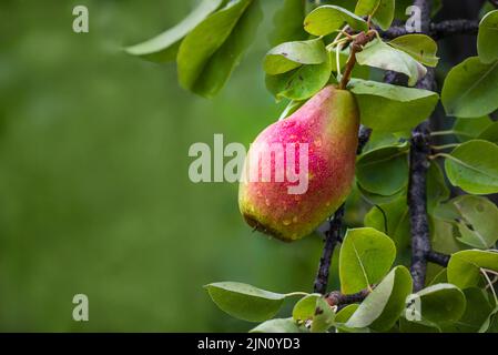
Give the true size of the ripe pear at 322,166 along its longest axis.
about 9.3 cm
depth from camera for the fruit tree branch at 336,227
about 89.3 cm
Can the hand, opened 10 cm, get around the ripe pear at 322,166? Return a boolean.
true
